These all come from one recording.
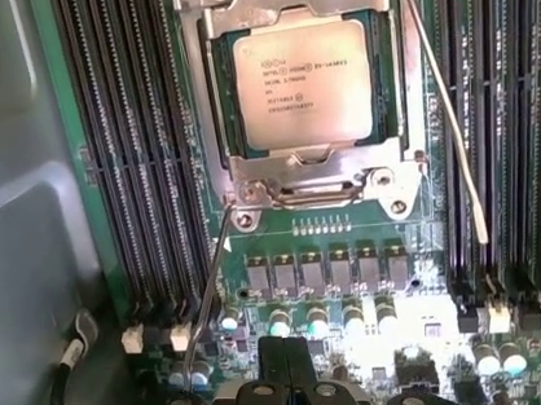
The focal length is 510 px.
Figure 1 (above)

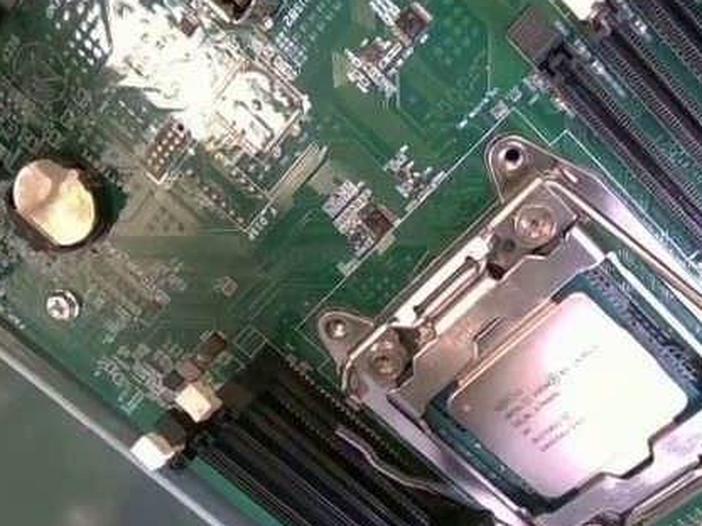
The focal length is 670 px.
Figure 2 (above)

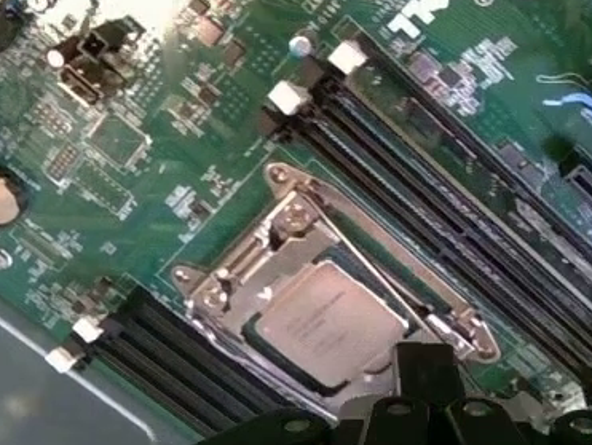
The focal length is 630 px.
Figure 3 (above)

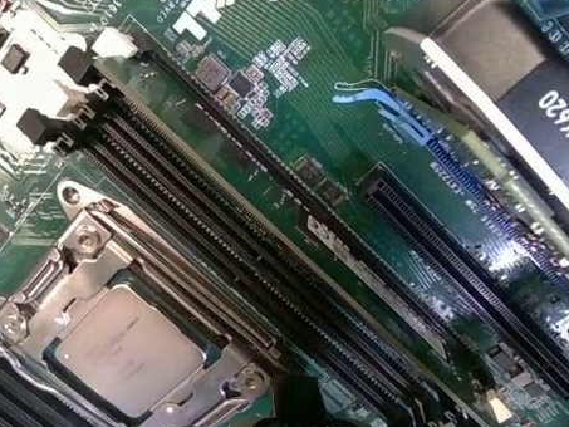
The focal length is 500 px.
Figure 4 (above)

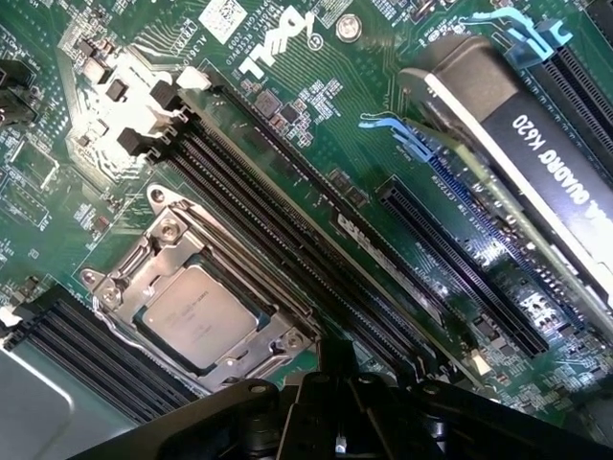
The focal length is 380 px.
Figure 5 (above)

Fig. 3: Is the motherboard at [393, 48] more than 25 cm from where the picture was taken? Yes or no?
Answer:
No
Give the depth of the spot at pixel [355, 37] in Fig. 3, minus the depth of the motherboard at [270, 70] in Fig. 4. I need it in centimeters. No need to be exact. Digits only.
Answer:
4
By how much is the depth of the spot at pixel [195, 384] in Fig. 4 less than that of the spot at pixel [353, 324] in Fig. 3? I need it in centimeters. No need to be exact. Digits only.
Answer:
5
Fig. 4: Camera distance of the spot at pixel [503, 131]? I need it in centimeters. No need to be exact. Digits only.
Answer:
6
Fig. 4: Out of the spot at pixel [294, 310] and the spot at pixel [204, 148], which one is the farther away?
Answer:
spot at pixel [294, 310]
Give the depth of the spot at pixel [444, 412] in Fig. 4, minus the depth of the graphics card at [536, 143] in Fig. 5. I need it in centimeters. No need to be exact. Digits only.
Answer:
9
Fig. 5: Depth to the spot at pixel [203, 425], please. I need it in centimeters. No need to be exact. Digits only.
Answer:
8
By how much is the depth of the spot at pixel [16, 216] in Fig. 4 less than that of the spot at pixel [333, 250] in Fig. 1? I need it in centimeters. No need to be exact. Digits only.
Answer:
4
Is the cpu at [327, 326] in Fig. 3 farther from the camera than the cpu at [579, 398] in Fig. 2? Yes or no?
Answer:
Yes
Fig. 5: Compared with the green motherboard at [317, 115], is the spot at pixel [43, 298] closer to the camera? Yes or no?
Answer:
No
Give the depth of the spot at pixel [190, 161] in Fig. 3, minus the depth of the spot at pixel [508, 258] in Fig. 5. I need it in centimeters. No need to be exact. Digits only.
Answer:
7
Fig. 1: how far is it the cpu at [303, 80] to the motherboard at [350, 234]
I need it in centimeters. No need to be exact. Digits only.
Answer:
6
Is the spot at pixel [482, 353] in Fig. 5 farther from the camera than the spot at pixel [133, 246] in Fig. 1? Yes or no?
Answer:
No
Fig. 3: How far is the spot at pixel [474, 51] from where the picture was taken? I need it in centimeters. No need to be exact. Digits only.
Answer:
17
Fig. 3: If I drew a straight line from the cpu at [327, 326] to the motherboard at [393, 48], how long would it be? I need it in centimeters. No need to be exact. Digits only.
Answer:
10
